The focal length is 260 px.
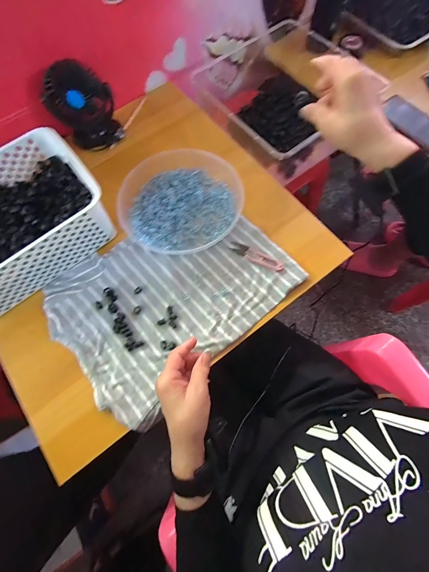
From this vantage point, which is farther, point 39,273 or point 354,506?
point 39,273

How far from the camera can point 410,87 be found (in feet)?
2.218

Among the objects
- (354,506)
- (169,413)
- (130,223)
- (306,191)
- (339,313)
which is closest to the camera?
(354,506)

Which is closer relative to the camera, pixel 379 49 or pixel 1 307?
pixel 1 307

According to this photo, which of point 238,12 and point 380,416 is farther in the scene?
point 238,12

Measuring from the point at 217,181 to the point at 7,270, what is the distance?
1.252 feet

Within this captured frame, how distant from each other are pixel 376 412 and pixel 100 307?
423 mm

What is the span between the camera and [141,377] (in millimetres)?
420

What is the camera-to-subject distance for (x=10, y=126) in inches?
21.94

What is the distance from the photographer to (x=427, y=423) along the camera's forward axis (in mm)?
238

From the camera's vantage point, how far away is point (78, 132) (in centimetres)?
56.1

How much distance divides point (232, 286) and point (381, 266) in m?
0.781

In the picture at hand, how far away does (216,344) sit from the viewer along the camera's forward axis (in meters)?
0.424

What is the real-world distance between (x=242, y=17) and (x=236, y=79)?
0.424 ft

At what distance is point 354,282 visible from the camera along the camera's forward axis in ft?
3.342

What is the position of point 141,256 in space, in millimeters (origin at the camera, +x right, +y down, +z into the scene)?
(-133, -55, 483)

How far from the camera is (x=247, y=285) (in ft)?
1.518

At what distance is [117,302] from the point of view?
18.06 inches

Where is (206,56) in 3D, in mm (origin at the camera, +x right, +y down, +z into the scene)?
(-19, -568, 651)

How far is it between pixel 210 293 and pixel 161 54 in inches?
22.19

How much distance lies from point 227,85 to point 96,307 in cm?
71.7

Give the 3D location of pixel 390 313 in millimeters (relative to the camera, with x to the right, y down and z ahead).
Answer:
(661, 104, 988)

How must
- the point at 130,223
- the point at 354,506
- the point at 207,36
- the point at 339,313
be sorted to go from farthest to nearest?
the point at 339,313, the point at 207,36, the point at 130,223, the point at 354,506
